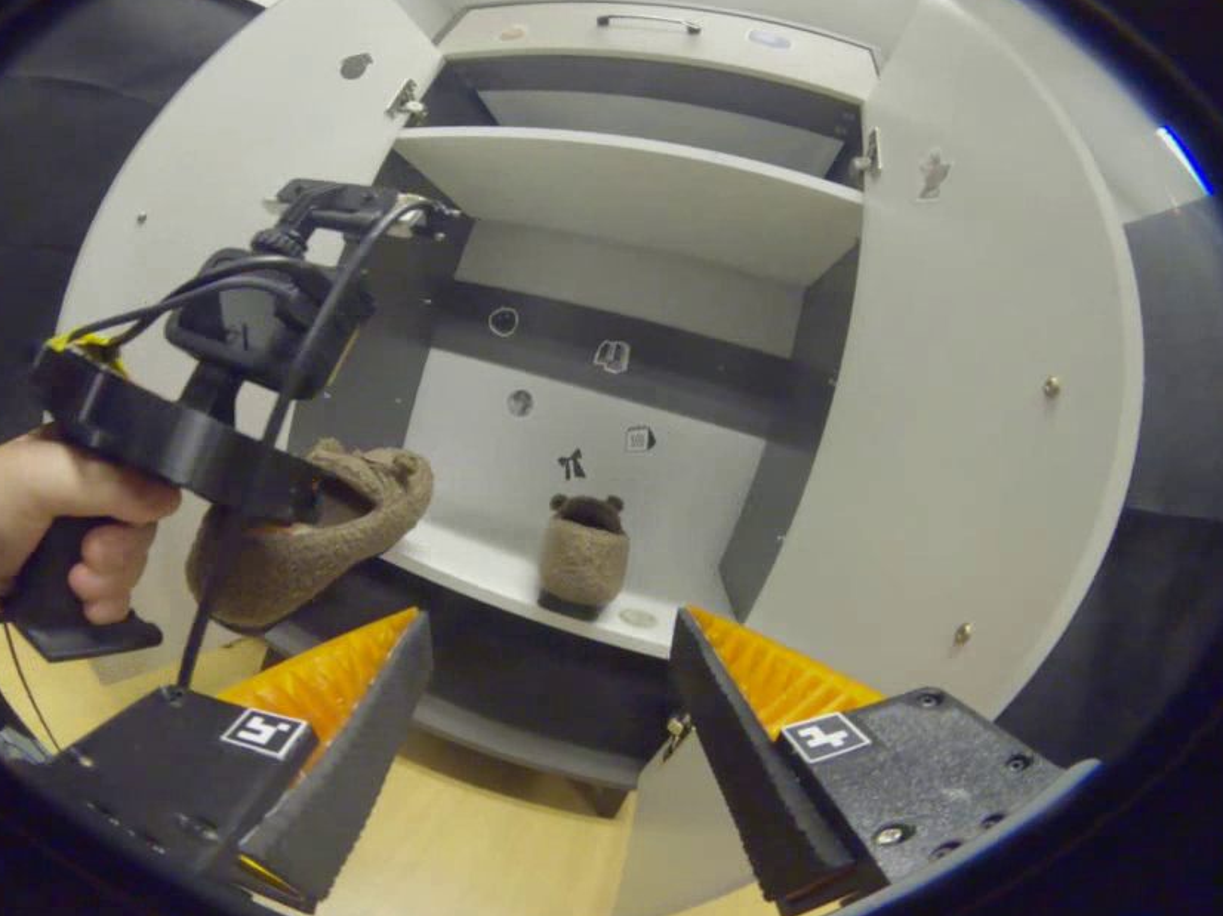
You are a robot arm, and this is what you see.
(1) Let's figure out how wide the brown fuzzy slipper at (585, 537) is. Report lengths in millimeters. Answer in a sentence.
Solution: In reality, the brown fuzzy slipper at (585, 537) is 68 millimeters wide.
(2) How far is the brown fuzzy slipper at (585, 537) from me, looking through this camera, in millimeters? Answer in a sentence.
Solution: The depth of the brown fuzzy slipper at (585, 537) is 359 millimeters.
